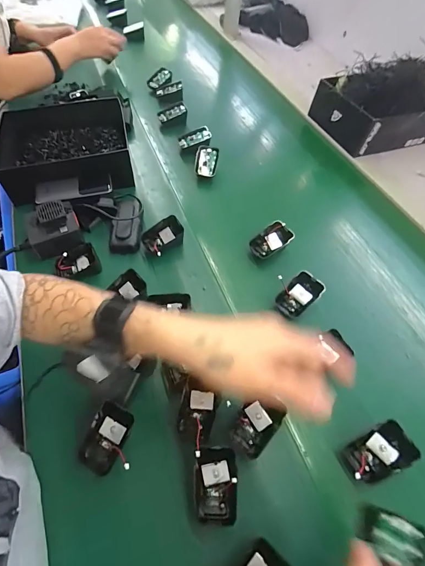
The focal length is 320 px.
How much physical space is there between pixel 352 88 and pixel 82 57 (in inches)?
26.31

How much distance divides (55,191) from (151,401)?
381 millimetres

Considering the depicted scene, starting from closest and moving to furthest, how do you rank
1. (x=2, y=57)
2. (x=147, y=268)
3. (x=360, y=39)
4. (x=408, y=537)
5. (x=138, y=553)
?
(x=408, y=537)
(x=138, y=553)
(x=147, y=268)
(x=2, y=57)
(x=360, y=39)

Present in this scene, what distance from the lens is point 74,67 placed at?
0.746 meters

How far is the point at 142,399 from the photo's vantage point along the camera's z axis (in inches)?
15.71

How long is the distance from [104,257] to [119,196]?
12.3 centimetres

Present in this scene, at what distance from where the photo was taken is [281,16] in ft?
3.603

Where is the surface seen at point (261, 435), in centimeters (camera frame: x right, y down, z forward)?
(5.3, 17.1, 38.6)

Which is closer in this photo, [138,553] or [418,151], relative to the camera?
[138,553]

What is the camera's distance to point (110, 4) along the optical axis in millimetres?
1119

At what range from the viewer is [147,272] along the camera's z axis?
0.518 metres

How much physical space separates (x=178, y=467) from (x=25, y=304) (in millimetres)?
244

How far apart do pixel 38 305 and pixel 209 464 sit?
9.82 inches

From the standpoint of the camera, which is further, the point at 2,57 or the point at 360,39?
the point at 360,39

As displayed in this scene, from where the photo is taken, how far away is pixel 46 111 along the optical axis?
59.5 centimetres

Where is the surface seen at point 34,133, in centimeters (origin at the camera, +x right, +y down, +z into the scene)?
(-37.7, -31.5, 61.5)

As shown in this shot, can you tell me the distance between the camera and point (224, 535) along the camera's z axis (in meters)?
0.346

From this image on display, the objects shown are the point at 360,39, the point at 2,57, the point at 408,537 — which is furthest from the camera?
the point at 360,39

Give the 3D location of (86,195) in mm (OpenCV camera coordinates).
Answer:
(-220, -153, 525)

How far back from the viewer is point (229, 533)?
347 millimetres

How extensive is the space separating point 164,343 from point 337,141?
69.2cm

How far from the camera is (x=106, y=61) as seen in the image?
2.696 feet

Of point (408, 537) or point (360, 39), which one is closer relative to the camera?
point (408, 537)
